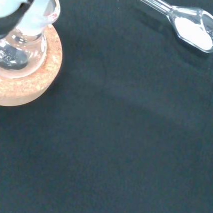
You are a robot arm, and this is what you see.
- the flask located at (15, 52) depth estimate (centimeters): 22
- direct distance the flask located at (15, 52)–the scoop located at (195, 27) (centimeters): 20
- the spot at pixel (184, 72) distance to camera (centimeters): 33
